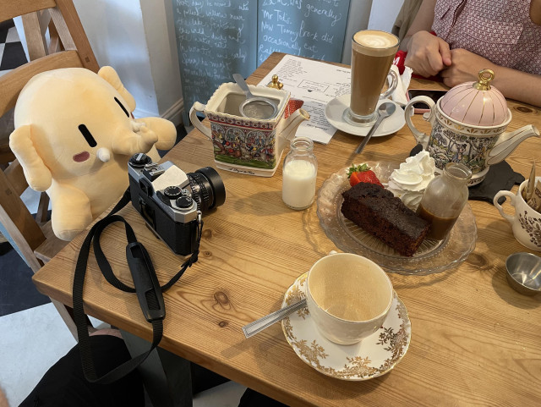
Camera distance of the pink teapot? 27.3 inches
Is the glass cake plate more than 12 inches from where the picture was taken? Yes
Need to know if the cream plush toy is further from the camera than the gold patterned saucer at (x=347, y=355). Yes
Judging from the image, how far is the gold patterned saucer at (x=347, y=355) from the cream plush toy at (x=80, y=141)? 22.1 inches
